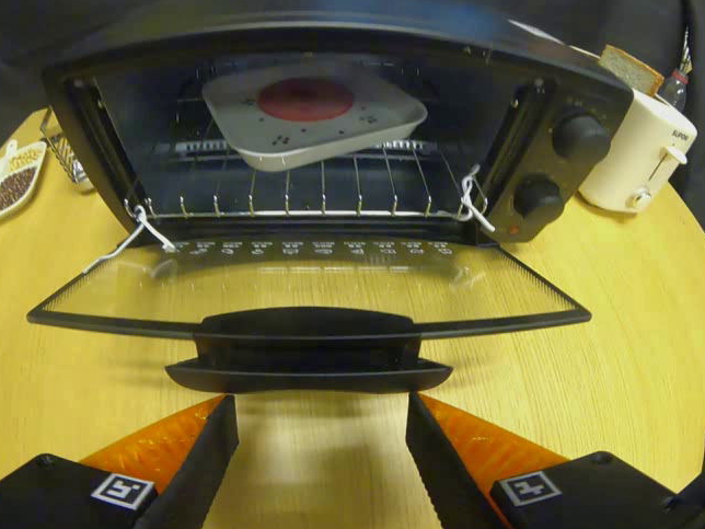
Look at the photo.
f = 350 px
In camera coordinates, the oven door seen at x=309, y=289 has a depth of 8.7 inches.
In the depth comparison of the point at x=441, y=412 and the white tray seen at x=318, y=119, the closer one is the point at x=441, y=412.
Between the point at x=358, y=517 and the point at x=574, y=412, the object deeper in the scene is the point at x=574, y=412.
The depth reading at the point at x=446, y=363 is 8.1 inches.
